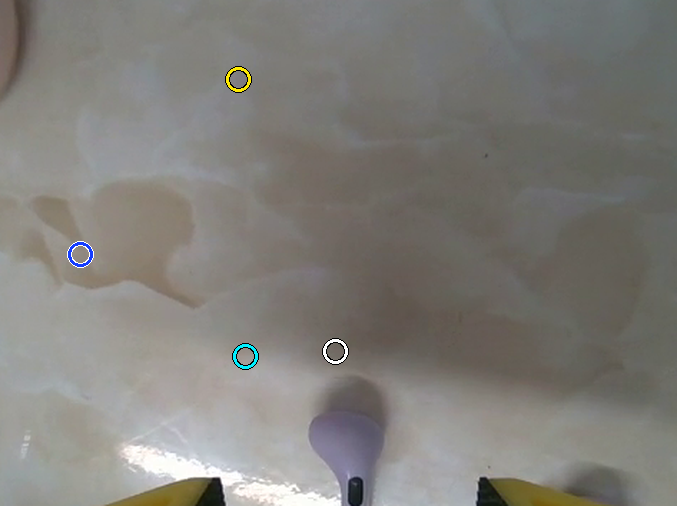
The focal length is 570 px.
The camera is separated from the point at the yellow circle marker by 12cm.
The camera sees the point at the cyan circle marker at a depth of 13cm.
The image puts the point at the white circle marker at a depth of 13cm.
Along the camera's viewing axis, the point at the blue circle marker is 13cm out.
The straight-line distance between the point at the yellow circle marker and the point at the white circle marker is 6cm.
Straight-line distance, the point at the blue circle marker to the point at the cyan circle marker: 5cm.
